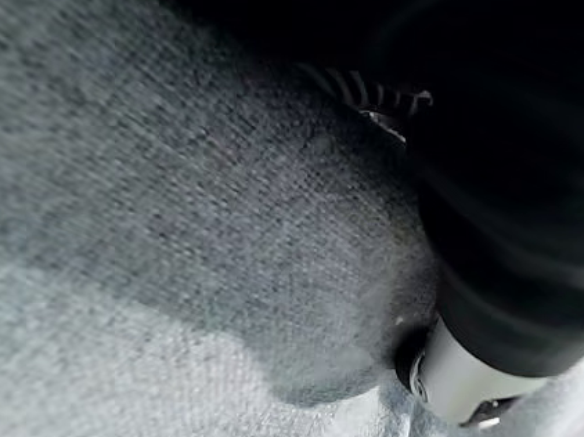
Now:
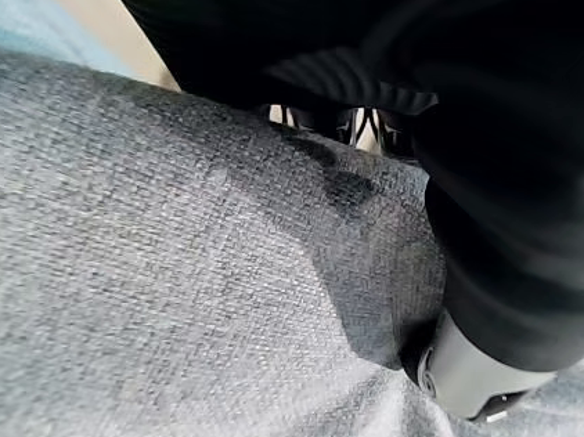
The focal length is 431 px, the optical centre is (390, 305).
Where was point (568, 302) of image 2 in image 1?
on the gripper
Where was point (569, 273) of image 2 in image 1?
on the gripper
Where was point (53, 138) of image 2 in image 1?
moved
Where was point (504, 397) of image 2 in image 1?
on the gripper
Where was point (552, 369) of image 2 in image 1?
on the gripper
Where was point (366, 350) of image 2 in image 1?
moved
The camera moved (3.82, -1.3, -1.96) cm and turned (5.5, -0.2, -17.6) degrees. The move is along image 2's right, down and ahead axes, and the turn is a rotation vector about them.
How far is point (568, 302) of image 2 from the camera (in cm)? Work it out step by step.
Match in image 1: it moves with the camera, so can't triangulate
Depth by eye ≈ 6.5 cm
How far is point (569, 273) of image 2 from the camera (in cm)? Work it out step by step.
Match in image 1: it moves with the camera, so can't triangulate
Depth by eye ≈ 6.1 cm
